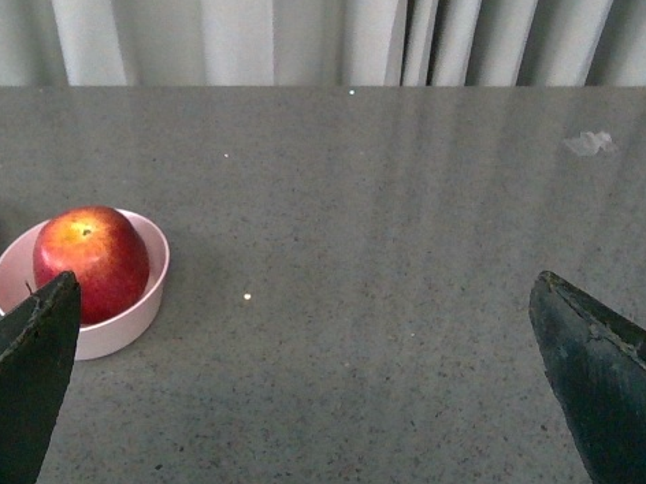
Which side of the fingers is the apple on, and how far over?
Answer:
Left by 11.5 centimetres.
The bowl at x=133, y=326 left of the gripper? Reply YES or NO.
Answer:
YES.
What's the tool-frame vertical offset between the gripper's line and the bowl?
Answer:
Down by 20.4 centimetres.
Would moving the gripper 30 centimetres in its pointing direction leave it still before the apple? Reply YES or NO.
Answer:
NO.
